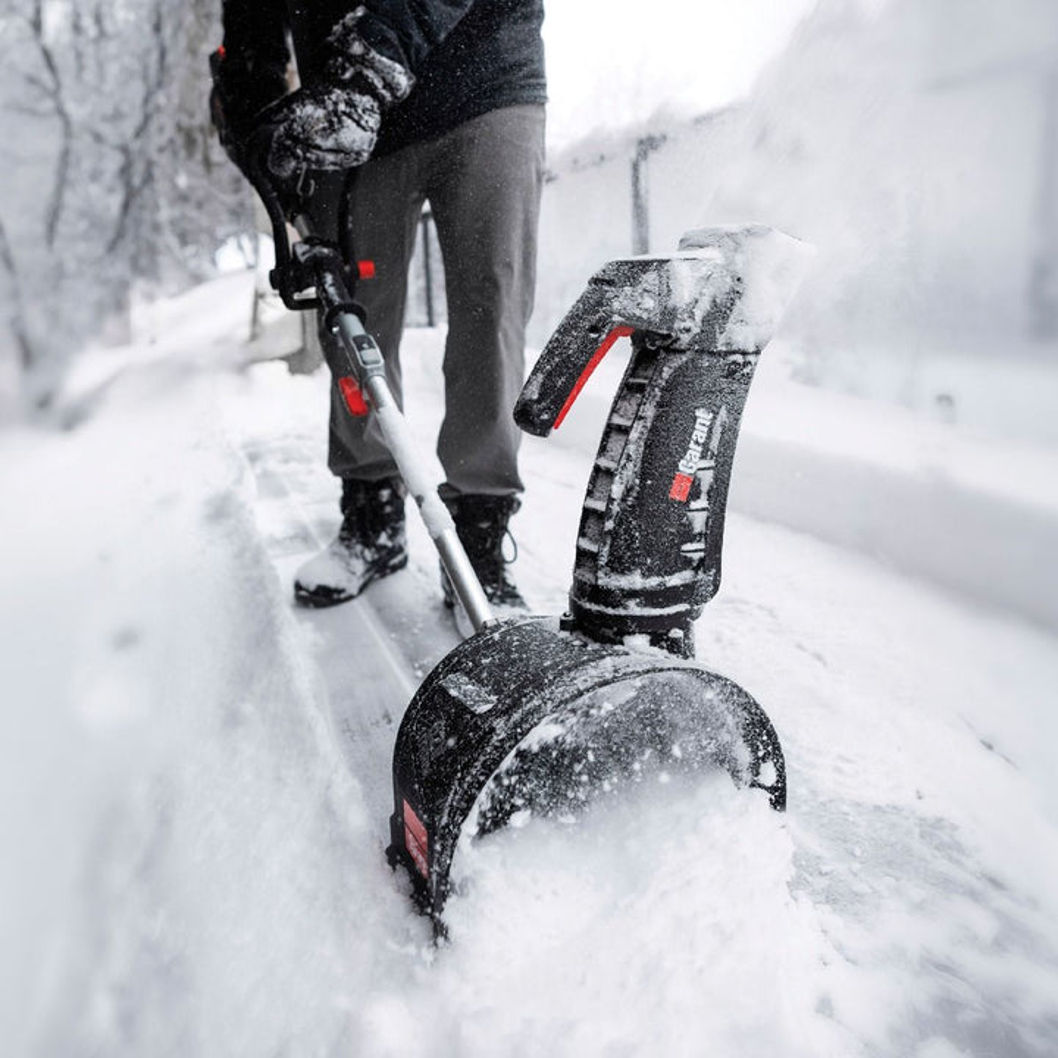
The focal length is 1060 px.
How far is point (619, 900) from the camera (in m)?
1.091
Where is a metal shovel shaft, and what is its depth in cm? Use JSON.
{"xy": [418, 476], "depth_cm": 142.0}
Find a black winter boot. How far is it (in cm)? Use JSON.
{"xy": [357, 544], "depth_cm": 196.2}
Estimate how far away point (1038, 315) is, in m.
1.866
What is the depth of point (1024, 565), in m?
1.674
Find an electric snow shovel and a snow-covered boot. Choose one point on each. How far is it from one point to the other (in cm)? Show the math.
Electric snow shovel: pixel (625, 548), depth ≈ 114.7 cm
Snow-covered boot: pixel (485, 553), depth ≈ 181.8 cm
Offset in the image plane ≈ 18.0 cm
Depth offset = 181.8 − 114.7 = 67.1 cm
Distance = √(offset in the image plane² + depth offset²) = √(18.0² + 67.1²) = 69.5 cm
